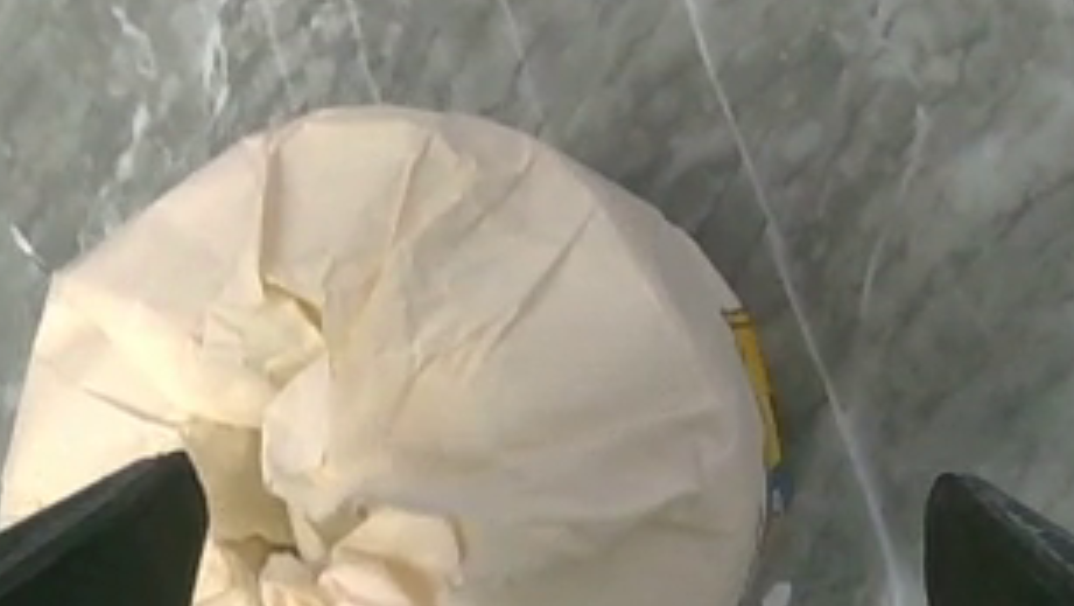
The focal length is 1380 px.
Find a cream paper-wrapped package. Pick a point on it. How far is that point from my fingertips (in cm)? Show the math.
Where the fingertips would meet: pixel (556, 497), depth ≈ 14.9 cm
Cream paper-wrapped package: pixel (449, 376), depth ≈ 17.9 cm
Forward = object depth - fingertip depth = 17.9 - 14.9 = 3.0 cm
Right of the fingertips ≈ -1.5 cm
Down from the fingertips ≈ -1.2 cm
Total distance = √(forward² + right² + down²) = √(3.0² + (-1.5)² + (-1.2)²) = 3.6 cm
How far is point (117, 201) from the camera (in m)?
0.322
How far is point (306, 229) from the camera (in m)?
0.187
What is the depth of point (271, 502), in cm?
19.6
